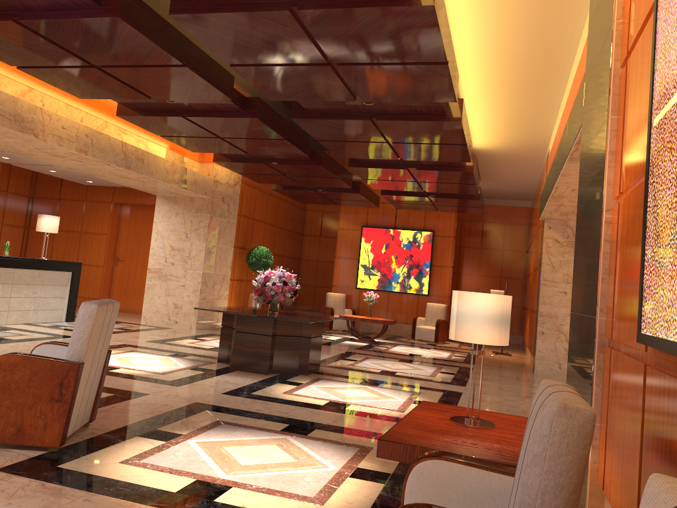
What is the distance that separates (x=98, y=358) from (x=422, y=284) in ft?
39.5

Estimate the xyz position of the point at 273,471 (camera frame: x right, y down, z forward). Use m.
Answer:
(-0.42, 1.55, 3.78)

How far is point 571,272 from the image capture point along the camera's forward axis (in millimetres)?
10235

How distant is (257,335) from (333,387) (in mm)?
1220

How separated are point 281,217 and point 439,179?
7311 mm

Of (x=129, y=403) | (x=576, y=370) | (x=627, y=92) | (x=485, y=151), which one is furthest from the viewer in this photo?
(x=485, y=151)

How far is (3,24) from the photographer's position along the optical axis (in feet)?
17.5

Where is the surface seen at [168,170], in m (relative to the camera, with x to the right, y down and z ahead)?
(-3.11, -1.10, 10.69)

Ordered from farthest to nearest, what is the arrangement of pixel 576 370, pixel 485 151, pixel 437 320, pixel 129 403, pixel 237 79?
pixel 437 320
pixel 485 151
pixel 237 79
pixel 129 403
pixel 576 370

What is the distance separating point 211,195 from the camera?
1232 cm

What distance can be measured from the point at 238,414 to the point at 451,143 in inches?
183

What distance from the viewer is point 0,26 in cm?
538

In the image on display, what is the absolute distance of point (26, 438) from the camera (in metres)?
3.69

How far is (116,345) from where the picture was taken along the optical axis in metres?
8.71

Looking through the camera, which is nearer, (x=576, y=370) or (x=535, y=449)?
(x=535, y=449)

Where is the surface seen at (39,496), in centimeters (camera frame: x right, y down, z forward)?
(-155, 138, 304)

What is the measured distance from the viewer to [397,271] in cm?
1574

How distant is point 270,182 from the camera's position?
1281 centimetres

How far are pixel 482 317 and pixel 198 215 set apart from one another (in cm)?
988

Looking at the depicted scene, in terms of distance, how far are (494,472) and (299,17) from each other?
12.1 ft

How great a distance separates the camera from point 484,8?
600 cm

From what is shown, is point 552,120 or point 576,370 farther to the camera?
point 552,120

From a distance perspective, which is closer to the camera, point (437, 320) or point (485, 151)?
point (485, 151)
